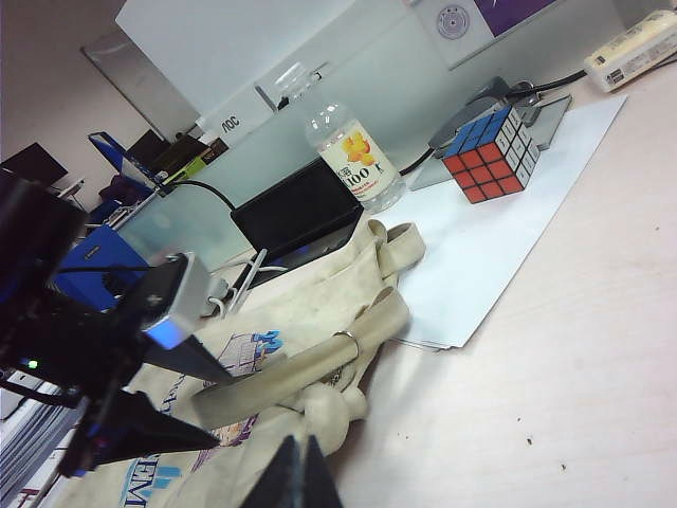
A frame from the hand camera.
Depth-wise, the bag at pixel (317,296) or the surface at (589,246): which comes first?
Pretty sure it's the surface at (589,246).
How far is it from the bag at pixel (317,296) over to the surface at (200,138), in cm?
Straight line: 73.8 centimetres.
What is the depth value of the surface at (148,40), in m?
About 0.929 metres from the camera.
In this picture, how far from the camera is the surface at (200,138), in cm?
Roughly 110.7 centimetres from the viewpoint.
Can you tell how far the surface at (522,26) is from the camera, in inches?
Approximately 20.2 inches.
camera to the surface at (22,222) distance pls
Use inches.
Approximately 11.9 inches.
